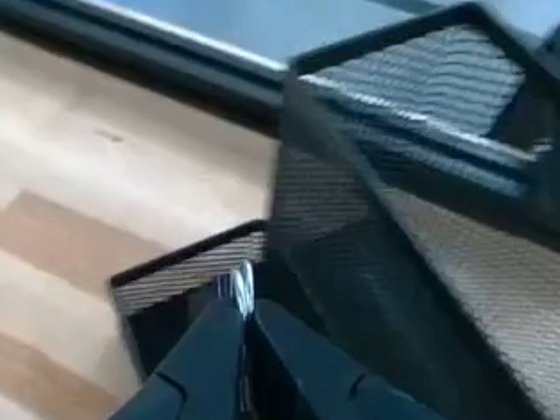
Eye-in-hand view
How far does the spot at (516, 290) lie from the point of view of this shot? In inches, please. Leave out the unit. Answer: 8.7
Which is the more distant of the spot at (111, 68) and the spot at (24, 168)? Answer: spot at (111, 68)
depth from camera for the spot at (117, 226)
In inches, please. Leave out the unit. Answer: 8.8
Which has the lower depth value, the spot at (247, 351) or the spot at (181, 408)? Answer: spot at (181, 408)
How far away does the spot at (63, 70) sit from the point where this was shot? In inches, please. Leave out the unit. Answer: 10.4
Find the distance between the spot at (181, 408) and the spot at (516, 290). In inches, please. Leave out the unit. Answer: 7.2
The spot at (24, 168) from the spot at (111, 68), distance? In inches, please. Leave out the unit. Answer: 2.6
